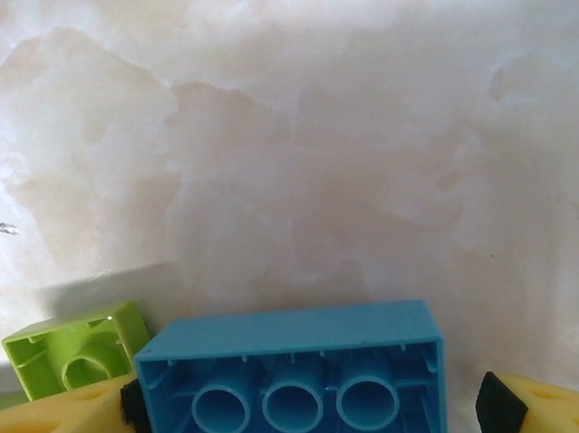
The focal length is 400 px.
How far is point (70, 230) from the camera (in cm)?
10.3
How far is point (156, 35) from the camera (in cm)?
8.9
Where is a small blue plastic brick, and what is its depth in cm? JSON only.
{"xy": [331, 390], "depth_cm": 8.3}
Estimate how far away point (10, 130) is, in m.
0.097
